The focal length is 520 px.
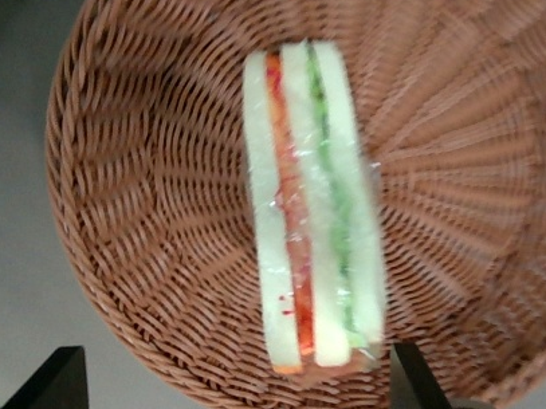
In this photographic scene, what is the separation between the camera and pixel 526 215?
0.918ft

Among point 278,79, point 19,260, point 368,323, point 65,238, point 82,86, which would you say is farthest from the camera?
point 19,260

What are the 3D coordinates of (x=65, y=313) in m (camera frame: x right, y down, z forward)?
(-0.140, 0.073, 0.367)

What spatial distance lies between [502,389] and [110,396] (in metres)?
0.266

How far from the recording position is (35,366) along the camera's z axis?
15.27 inches

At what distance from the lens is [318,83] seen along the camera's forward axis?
23.0 cm

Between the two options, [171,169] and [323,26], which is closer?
[323,26]

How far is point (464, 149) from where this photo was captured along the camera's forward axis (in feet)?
0.888

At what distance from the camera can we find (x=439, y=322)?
1.021 feet

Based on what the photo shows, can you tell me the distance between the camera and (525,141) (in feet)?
0.871

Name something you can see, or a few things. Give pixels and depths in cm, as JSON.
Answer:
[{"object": "sandwich", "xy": [317, 213], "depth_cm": 21.1}, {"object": "basket", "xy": [509, 118], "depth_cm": 26.1}]

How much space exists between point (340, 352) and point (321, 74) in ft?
0.392

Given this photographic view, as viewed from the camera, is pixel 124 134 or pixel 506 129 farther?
pixel 124 134

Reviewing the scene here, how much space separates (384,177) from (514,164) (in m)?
0.070

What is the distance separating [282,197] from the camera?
0.215 meters

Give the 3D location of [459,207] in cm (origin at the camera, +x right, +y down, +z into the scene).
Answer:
(10.4, 0.1, 28.3)

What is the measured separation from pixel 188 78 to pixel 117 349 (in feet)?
0.649

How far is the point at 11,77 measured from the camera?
0.312 metres
